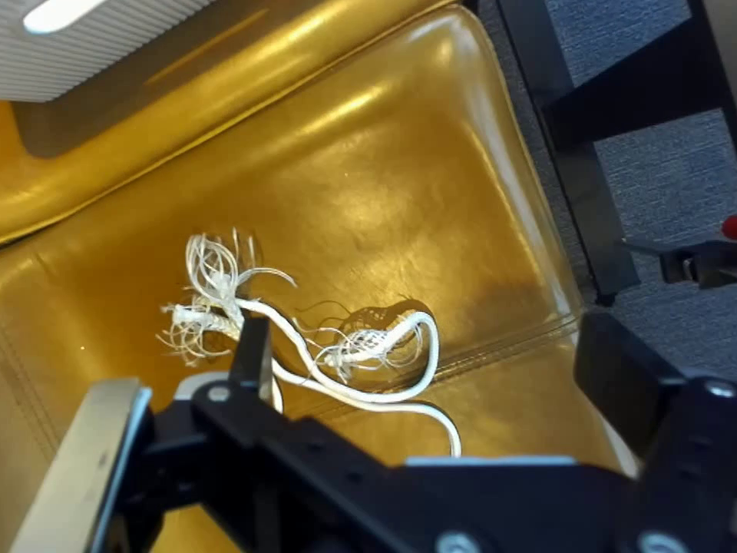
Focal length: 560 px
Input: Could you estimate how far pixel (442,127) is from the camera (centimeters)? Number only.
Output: 37
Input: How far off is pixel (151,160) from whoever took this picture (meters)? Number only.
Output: 0.39
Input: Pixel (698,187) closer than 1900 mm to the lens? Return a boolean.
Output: true
